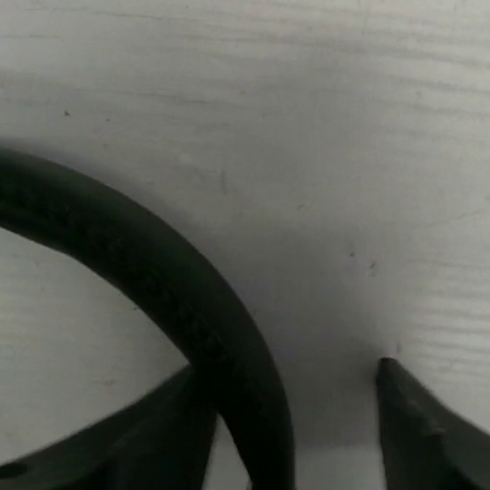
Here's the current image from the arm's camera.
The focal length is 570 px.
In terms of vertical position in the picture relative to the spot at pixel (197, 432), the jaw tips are further up.
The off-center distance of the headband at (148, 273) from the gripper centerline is 30mm to the left.
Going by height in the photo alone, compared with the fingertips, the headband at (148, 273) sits higher.
